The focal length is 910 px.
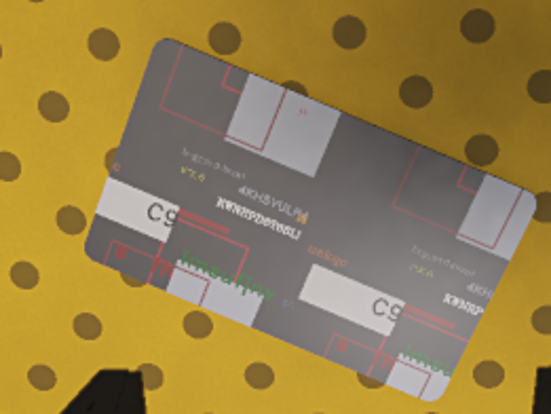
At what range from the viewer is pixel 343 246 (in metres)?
0.20

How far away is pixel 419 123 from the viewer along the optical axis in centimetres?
18.4

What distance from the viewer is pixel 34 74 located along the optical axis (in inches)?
7.72

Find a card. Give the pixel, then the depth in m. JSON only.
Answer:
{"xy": [305, 220], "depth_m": 0.195}

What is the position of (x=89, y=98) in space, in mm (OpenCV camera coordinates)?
(-39, -23, 196)

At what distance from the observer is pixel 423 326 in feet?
0.65

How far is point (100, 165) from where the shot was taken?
0.658ft

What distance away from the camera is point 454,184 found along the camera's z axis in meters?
0.19

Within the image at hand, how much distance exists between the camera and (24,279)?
0.21 meters

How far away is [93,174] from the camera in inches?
7.94
